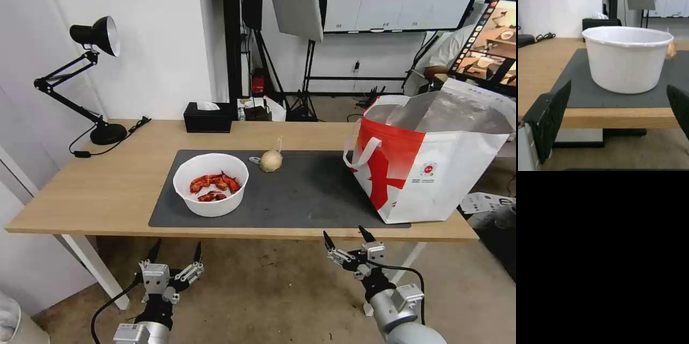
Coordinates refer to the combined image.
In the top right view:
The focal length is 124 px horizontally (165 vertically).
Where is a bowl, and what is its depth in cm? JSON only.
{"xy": [627, 58], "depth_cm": 24.5}
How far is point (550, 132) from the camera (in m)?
0.09
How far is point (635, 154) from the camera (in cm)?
112.8
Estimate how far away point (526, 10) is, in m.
0.78
